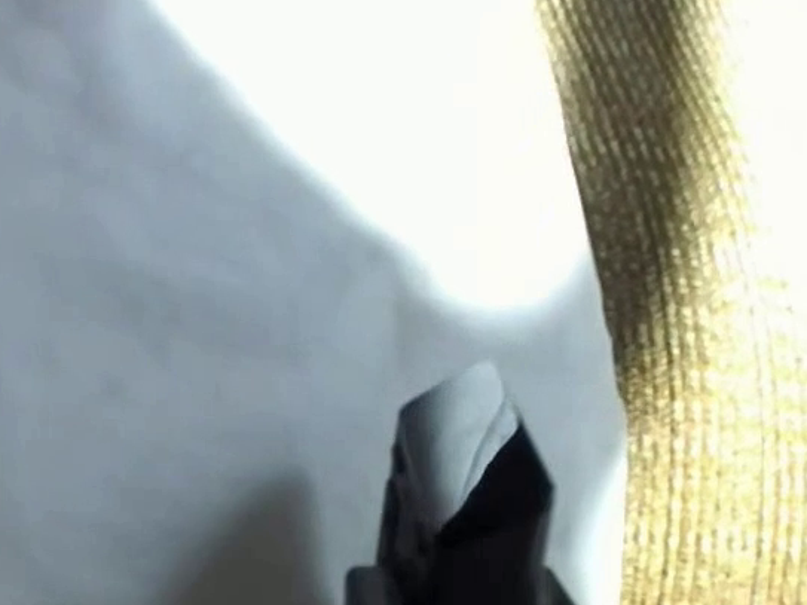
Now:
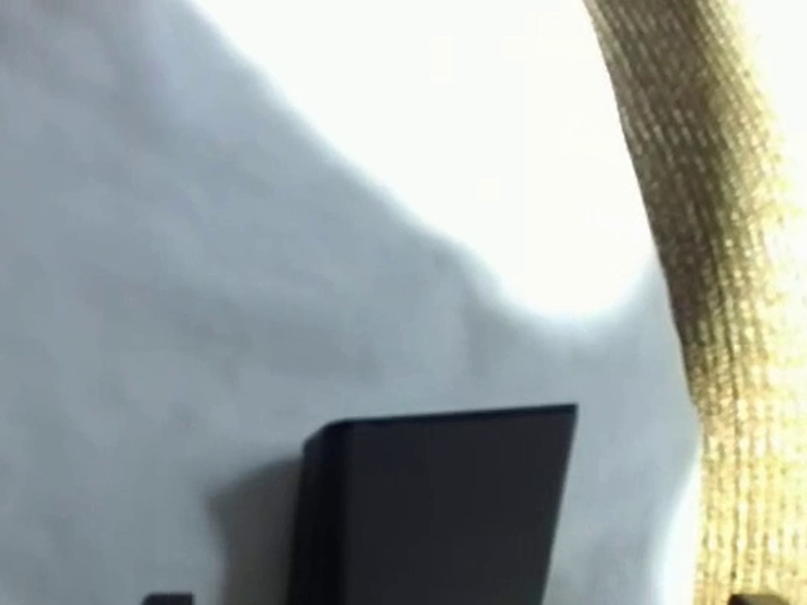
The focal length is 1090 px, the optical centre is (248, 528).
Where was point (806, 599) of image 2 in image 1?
[740, 602]
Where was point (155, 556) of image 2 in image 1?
[71, 510]
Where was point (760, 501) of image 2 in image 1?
[694, 501]
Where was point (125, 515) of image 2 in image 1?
[47, 466]
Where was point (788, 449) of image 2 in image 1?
[725, 452]
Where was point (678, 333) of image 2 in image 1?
[611, 334]
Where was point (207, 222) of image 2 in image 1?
[149, 207]
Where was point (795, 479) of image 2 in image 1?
[732, 482]
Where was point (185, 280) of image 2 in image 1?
[122, 258]
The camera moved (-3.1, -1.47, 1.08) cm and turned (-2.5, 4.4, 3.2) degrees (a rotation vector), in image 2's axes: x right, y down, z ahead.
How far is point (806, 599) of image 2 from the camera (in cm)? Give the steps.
Match in image 1: (740, 602)
Lens distortion: small
Without the rotation = (740, 602) rotated by (2.5, -4.4, -3.2) degrees = (644, 528)
Shift in x = 644 - 806 = -162 px
Pixels from centre = 644 - 248 = 396 px
Depth = (focal length * move right - pixels from centre * move ahead) / shift = (1090 * (-3.1) - 396 * 1.08) / (-162) = (-3379 - 427.68) / (-162) = -3806.68 / (-162) = 23.5 cm
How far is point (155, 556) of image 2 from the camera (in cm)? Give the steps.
Match in image 1: (71, 510)
Lens distortion: small
Without the rotation = (71, 510) rotated by (2.5, -4.4, -3.2) degrees = (-19, 474)
Shift in x = -19 - 155 = -174 px
Pixels from centre = -19 - 248 = -267 px
Depth = (focal length * move right - pixels from centre * move ahead) / shift = (1090 * (-3.1) - (-267) * 1.08) / (-174) = (-3379 - (-288.36)) / (-174) = -3090.64 / (-174) = 17.8 cm
